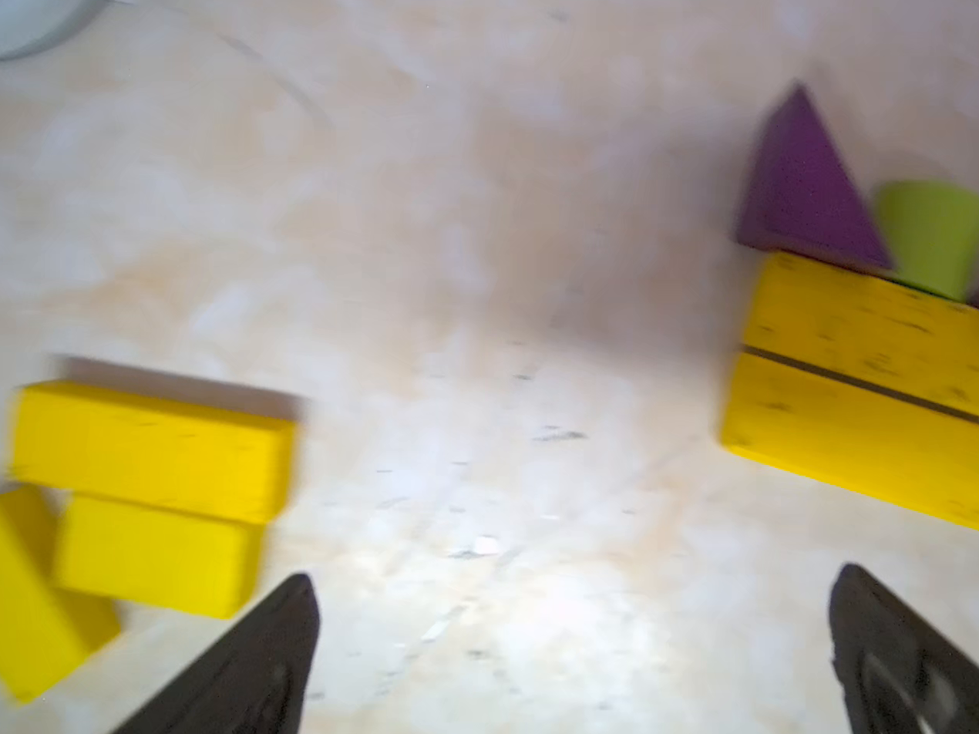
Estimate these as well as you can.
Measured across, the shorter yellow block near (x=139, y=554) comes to 3 centimetres.
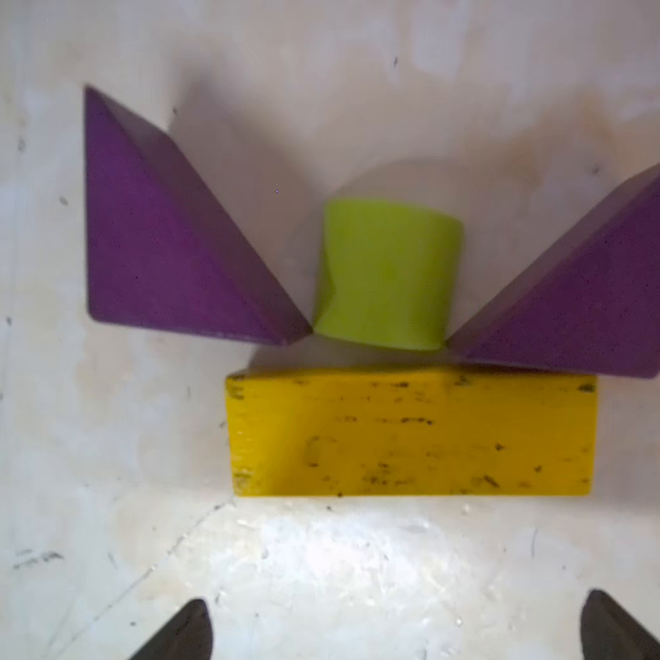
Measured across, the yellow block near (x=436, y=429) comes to 3 centimetres.
